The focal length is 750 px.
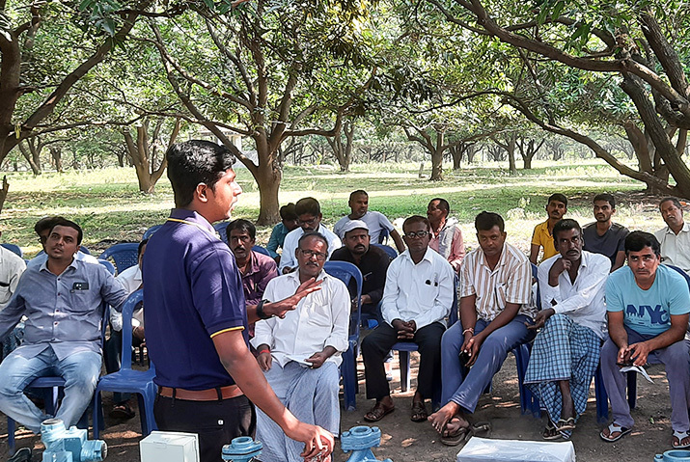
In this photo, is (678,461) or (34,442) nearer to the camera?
(678,461)

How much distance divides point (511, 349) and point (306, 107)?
32.9ft

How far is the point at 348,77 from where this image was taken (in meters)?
11.2

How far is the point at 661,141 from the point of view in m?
7.43

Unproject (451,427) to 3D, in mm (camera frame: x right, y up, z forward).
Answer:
(684, -1267, 4801)

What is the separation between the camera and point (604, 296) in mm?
5137

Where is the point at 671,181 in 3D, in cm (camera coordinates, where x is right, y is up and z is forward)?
(1105, 167, 2512)

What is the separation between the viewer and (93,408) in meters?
4.93

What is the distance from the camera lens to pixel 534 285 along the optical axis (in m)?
5.67

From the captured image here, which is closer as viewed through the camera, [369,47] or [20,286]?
[20,286]

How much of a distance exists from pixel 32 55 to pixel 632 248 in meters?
8.84

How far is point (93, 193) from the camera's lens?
29348mm

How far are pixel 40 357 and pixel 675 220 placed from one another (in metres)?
5.54

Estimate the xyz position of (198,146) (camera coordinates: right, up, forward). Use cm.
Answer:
(-49, 28, 249)

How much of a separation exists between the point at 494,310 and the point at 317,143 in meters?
53.5

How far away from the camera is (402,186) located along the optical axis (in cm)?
3023

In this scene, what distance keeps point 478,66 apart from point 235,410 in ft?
24.9

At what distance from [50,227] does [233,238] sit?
1346 mm

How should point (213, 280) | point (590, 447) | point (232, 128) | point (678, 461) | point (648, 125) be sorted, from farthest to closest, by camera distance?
point (232, 128) → point (648, 125) → point (590, 447) → point (213, 280) → point (678, 461)

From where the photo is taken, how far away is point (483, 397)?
5.65 metres

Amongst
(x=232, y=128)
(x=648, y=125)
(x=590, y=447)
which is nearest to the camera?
(x=590, y=447)

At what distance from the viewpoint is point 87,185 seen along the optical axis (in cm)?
3472

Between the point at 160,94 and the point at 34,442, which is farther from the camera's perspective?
the point at 160,94
